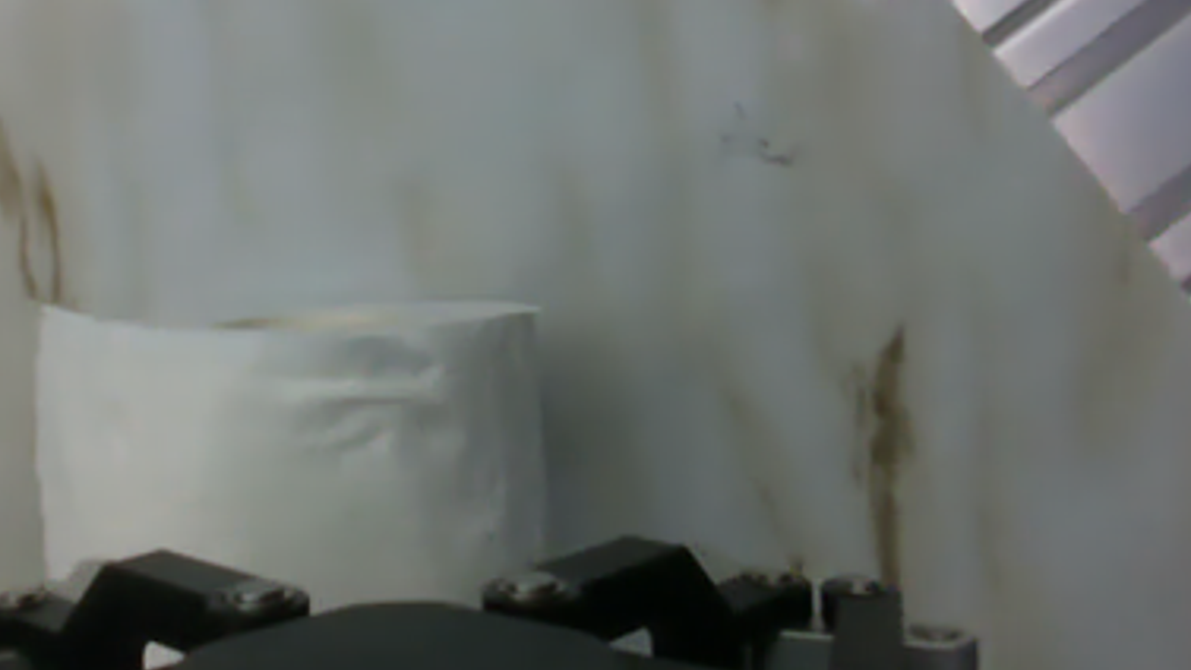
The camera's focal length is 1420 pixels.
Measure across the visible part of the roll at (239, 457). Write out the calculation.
Real size ≈ 10.7 cm
Endpoints: (39, 459), (541, 455)
Size in pixels = √((541 − 39)² + (459 − 455)²) = 502 px
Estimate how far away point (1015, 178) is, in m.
0.364
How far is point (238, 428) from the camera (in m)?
0.267
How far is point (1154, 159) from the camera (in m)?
0.364
